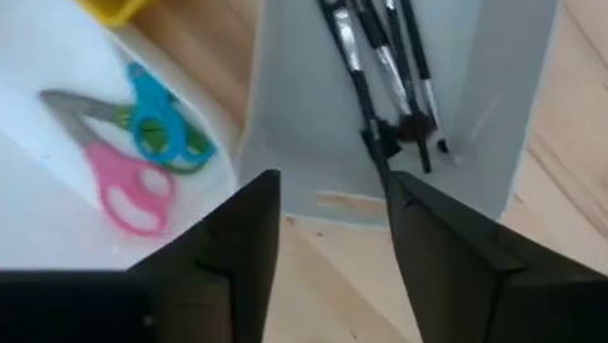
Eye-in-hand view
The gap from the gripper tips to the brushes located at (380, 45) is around 17.0 cm.
